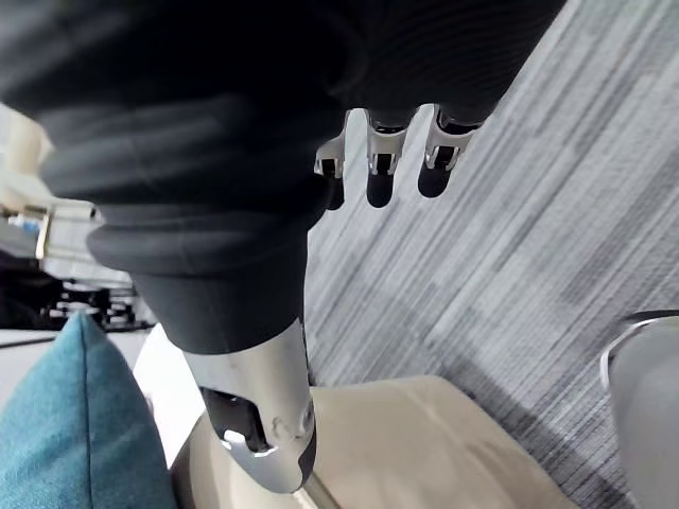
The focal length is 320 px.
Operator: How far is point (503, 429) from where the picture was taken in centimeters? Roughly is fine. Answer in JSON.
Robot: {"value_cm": 48}
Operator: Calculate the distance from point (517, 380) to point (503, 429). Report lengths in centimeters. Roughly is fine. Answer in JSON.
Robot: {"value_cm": 8}
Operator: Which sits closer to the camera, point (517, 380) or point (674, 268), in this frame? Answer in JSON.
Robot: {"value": "point (674, 268)"}
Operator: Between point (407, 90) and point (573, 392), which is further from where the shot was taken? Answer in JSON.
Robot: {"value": "point (573, 392)"}
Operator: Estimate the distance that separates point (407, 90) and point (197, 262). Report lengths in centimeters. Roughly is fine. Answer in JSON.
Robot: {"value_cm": 6}
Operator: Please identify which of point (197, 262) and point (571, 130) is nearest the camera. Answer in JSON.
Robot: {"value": "point (197, 262)"}
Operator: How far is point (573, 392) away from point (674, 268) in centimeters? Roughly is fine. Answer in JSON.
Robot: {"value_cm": 21}
